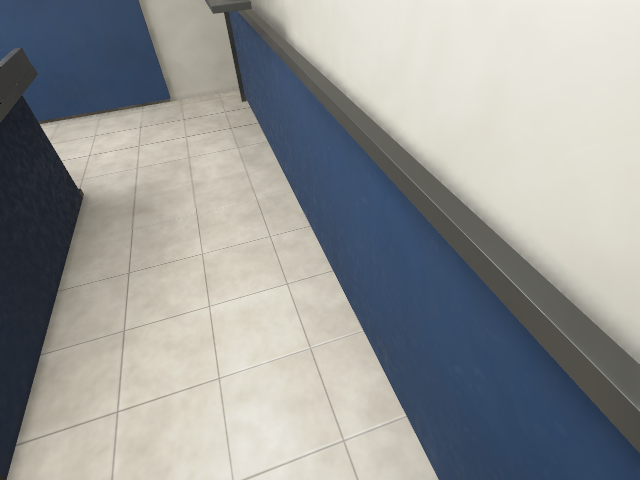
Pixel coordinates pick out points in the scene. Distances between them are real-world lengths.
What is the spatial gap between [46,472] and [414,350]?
53.52 inches

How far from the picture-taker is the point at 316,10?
4.319 feet

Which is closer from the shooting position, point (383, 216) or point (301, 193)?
point (383, 216)

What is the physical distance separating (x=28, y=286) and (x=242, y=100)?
270.0cm

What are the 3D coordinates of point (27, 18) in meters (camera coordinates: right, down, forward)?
(-2.466, -1.867, 3.074)

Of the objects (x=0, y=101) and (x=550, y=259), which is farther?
(x=0, y=101)

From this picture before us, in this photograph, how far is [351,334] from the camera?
5.375 feet

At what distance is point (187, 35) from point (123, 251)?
2.52 metres

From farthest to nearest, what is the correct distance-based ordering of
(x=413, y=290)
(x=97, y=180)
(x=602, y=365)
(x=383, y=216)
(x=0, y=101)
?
1. (x=97, y=180)
2. (x=0, y=101)
3. (x=383, y=216)
4. (x=413, y=290)
5. (x=602, y=365)

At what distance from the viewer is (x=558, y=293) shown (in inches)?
20.23

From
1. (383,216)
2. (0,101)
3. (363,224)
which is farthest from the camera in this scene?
(0,101)

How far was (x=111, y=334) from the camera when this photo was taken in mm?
1712

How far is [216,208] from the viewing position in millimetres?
2409

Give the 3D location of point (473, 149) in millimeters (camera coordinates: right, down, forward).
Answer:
(294, -173, 699)

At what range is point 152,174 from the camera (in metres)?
2.78

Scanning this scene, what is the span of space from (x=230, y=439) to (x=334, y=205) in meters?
0.97

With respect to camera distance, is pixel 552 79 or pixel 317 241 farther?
pixel 317 241

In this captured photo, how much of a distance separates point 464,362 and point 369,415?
27.41 inches

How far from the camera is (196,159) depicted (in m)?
2.92

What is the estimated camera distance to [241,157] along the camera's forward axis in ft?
9.52

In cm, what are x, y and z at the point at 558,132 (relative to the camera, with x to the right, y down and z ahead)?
(33.8, -15.3, 51.7)

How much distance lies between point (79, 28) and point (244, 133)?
1.73 m

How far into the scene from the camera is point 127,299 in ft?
6.12
